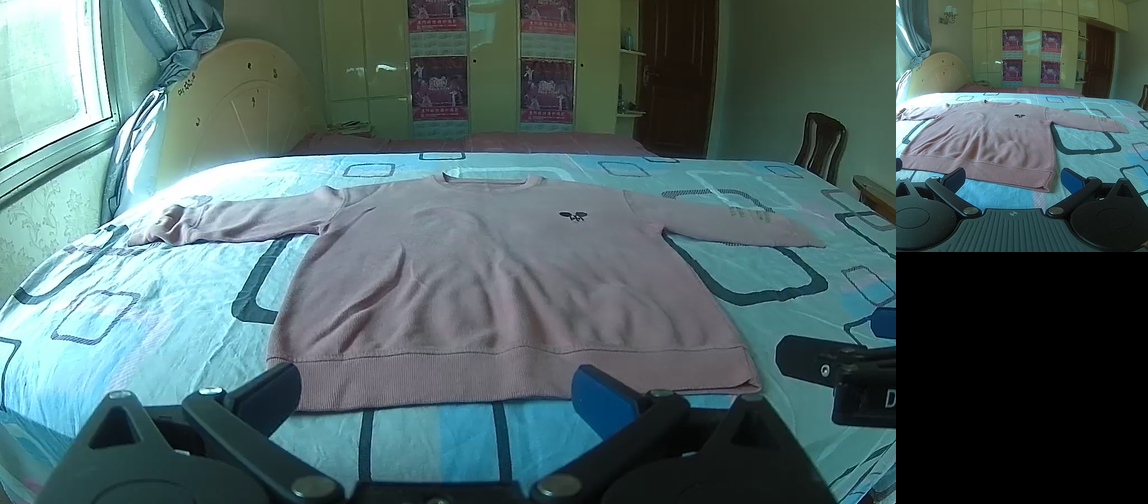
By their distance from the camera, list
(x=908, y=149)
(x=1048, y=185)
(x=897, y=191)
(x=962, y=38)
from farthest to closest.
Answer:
(x=962, y=38), (x=908, y=149), (x=1048, y=185), (x=897, y=191)

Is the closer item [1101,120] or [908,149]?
[908,149]

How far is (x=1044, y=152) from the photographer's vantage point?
40.5 cm

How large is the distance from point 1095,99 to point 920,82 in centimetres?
160.8

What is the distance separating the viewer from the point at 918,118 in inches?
23.00

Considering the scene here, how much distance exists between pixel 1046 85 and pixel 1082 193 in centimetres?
295.6

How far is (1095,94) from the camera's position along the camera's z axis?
3349 millimetres

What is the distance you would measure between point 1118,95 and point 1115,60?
903 mm

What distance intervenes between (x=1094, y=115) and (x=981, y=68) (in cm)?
264.1

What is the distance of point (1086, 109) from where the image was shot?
0.756 metres

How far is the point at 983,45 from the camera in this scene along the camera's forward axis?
8.240 feet

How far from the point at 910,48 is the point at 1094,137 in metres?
1.572

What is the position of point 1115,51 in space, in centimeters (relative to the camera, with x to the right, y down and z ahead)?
(240.6, -192.5, 277.7)

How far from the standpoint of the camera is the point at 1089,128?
21.86 inches

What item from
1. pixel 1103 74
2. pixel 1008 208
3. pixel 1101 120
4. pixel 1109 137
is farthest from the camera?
pixel 1103 74

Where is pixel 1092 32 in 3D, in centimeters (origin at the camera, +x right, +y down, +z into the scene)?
(168.9, -222.6, 263.5)

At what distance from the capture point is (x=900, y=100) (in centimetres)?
91.4

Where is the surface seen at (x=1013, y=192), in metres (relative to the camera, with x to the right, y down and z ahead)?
(-0.017, 0.138, 0.281)

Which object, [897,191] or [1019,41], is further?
[1019,41]

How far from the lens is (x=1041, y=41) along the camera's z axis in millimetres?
2454

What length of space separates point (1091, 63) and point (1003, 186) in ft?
11.886

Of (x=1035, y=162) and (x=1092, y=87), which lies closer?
(x=1035, y=162)

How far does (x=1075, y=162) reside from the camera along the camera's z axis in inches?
14.85
